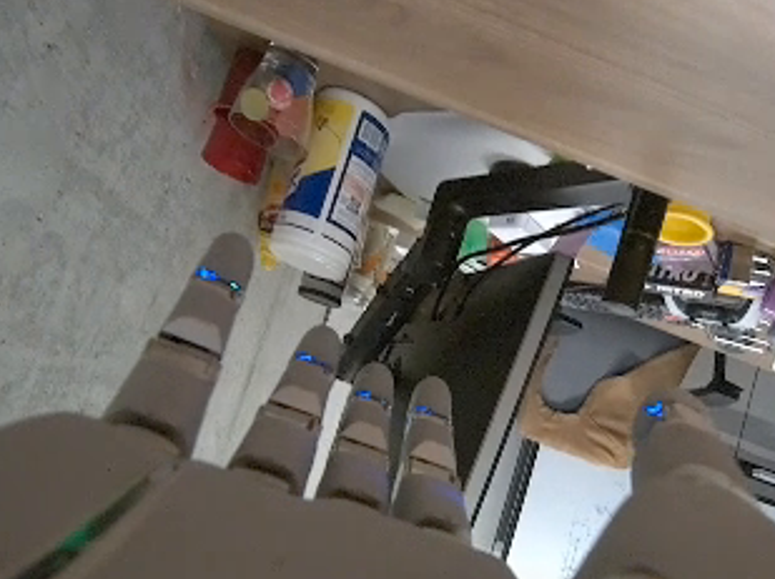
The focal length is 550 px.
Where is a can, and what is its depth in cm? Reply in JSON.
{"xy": [319, 231], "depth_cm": 69.6}
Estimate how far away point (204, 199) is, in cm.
82.2
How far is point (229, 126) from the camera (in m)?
0.704
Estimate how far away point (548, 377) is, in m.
1.756
